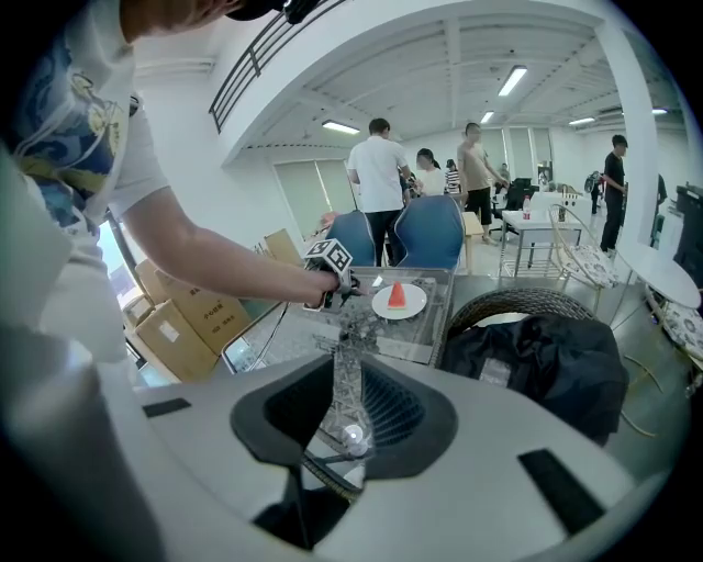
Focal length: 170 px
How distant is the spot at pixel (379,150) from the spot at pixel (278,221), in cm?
303.9
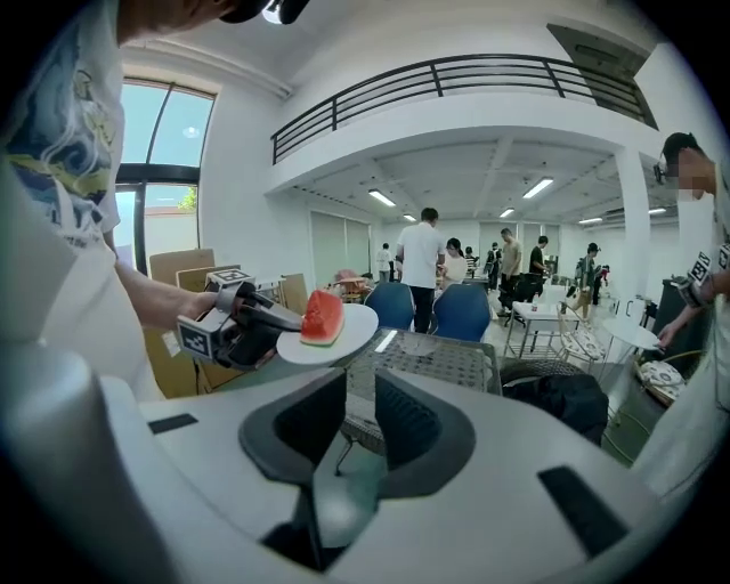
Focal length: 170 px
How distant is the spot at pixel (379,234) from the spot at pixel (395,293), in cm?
514.7
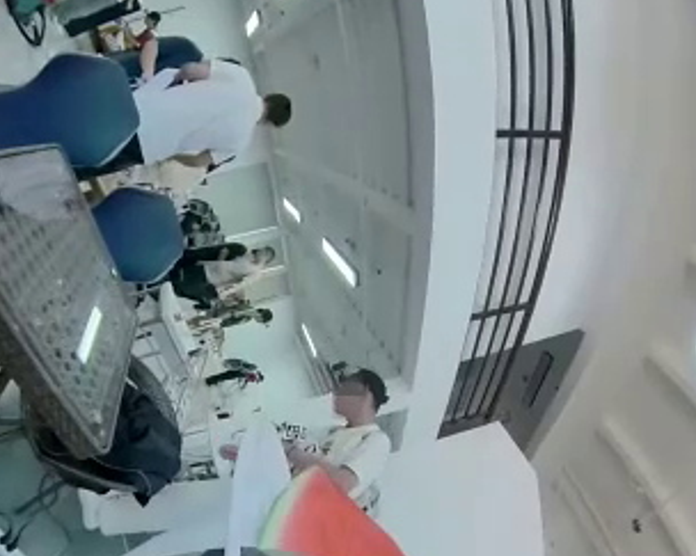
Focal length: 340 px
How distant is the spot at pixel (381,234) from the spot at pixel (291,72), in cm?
280.3
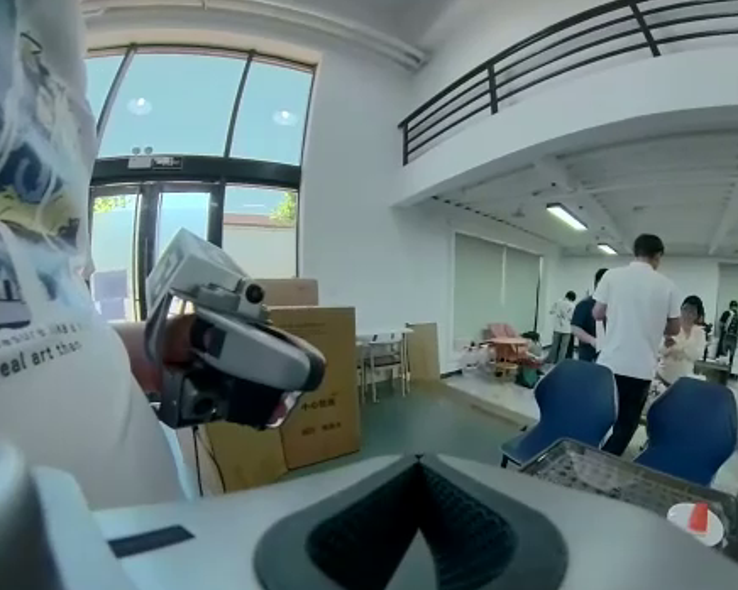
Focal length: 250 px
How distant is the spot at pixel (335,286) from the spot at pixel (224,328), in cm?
314.3
